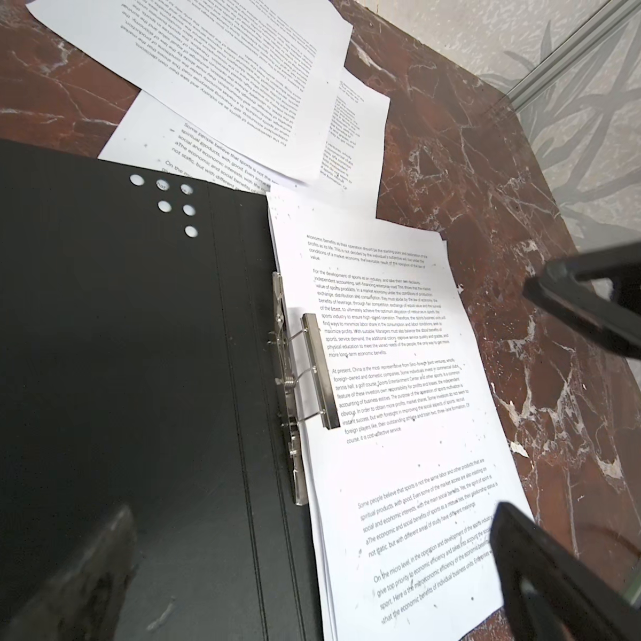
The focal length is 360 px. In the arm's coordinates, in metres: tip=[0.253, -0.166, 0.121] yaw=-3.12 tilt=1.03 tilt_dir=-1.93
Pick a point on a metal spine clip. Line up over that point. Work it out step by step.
Metal spine clip: at (287, 377)
Spot straight below the gripper: (192, 520)
Gap right in the image ≈ 0.045 m
Gap up in the image ≈ 0.071 m
Image right, in the arm's axes = (cos(yaw), sin(yaw)) = (cos(-3.12), sin(-3.12)) = (-1.000, -0.022)
Image up, in the arm's axes = (-sin(yaw), cos(yaw)) = (0.022, -1.000)
Move = gap right × image right + gap up × image up = 0.045 × (-1.000, -0.022) + 0.071 × (0.022, -1.000) = (-0.043, -0.072) m
New position = tip + move = (0.253, -0.166) + (-0.043, -0.072) = (0.210, -0.238) m
Distance to move = √((-0.043)² + (-0.072)²) = 0.084 m
Already lined up (within 0.02 m)? 0.084 ≥ 0.02, so no
